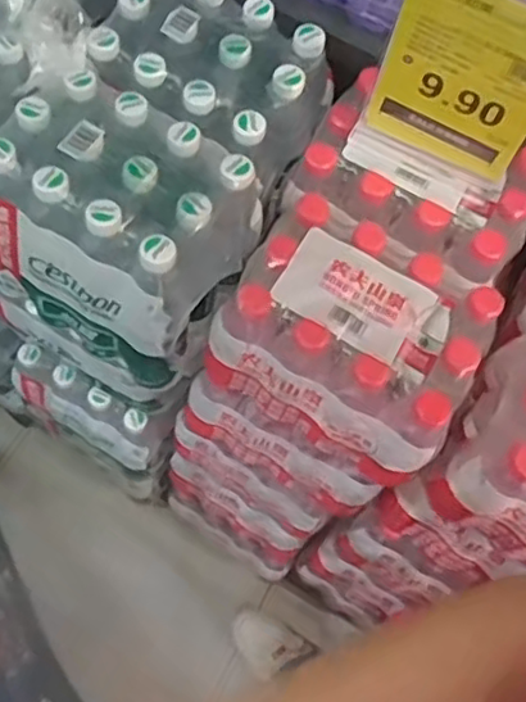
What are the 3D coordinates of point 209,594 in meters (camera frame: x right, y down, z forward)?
(-0.106, 0.463, 1.522)

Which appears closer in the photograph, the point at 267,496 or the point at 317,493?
the point at 317,493

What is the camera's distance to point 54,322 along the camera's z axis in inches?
32.36

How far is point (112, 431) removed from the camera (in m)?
1.10

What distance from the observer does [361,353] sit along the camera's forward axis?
0.68 m

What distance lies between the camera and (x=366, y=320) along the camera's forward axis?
2.259ft

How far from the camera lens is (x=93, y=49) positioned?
2.425 ft

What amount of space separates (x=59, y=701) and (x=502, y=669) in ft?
2.37

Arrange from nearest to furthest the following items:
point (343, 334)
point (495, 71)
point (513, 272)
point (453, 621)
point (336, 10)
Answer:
1. point (453, 621)
2. point (495, 71)
3. point (343, 334)
4. point (336, 10)
5. point (513, 272)

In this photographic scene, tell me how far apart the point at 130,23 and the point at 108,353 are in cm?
35.4

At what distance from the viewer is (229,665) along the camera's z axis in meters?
1.43

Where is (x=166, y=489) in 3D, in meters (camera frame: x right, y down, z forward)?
(-0.174, 0.241, 1.374)

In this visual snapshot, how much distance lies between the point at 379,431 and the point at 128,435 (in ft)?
1.53

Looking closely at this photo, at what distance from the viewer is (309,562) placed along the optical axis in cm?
128.4

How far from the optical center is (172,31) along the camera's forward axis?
0.74 metres

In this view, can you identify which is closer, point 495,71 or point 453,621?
point 453,621

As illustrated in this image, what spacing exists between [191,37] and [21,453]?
39.74 inches

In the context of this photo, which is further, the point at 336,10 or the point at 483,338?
the point at 336,10

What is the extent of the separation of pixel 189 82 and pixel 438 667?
542 mm

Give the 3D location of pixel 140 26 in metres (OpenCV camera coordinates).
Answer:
(-0.129, -0.341, 0.758)

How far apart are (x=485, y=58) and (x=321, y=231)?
0.681 ft

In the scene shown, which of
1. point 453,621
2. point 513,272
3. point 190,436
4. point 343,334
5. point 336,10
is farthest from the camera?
point 190,436

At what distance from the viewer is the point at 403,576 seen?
3.329 feet
